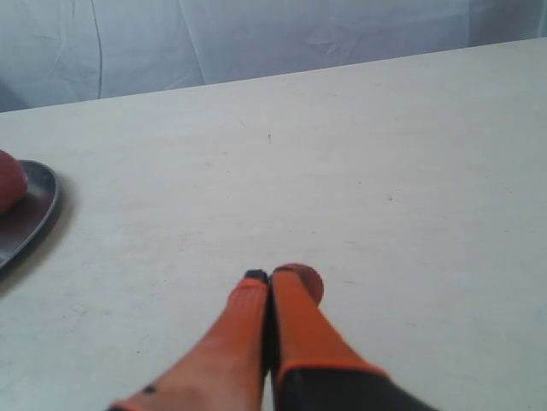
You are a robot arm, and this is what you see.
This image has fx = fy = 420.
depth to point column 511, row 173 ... 38.8 centimeters
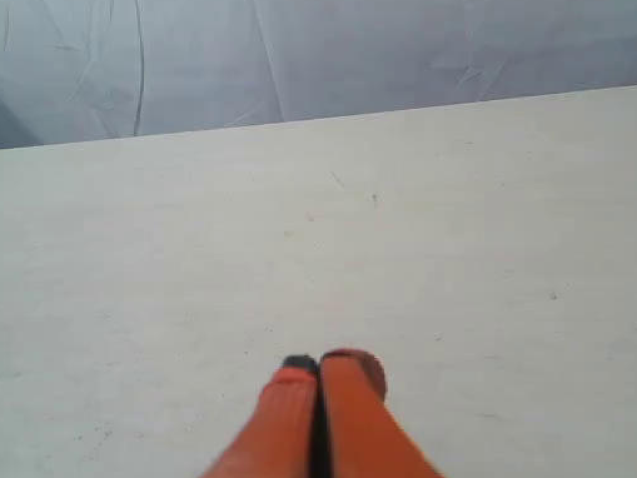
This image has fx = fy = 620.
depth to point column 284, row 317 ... 41.8 centimeters
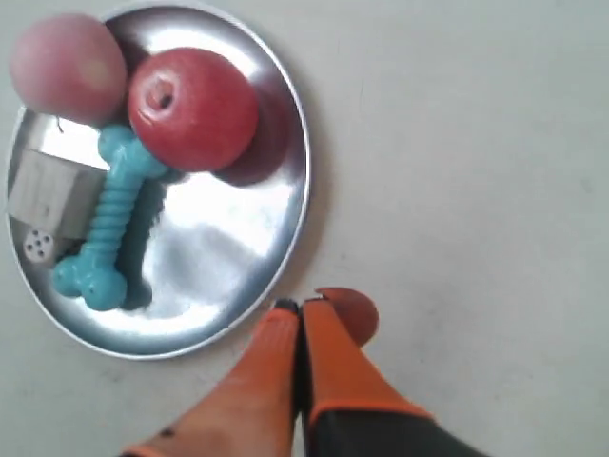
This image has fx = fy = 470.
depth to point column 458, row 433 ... 28.8 centimeters
